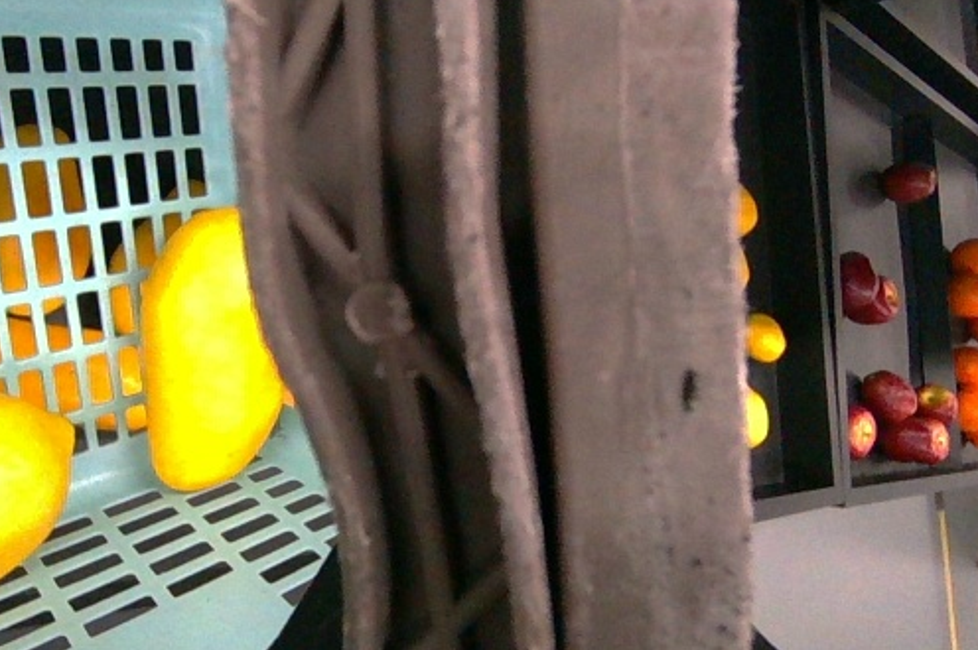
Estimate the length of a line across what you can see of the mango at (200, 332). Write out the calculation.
Physical span ~ 10.4 cm
Opposite edges: (180, 228), (230, 477)
Span in the image = sqrt((230 - 180)**2 + (477 - 228)**2) = 254 px
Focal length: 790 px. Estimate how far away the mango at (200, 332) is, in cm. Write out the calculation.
Distance from the camera = focal length * physical span / span in the image = 790 * 10.4 / 254 = 32.3 cm
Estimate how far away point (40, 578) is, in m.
0.28
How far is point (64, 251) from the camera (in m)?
0.31
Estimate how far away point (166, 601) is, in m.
0.27
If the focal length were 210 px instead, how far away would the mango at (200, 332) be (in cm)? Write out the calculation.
Distance from the camera = focal length * physical span / span in the image = 210 * 10.4 / 254 = 8.6 cm
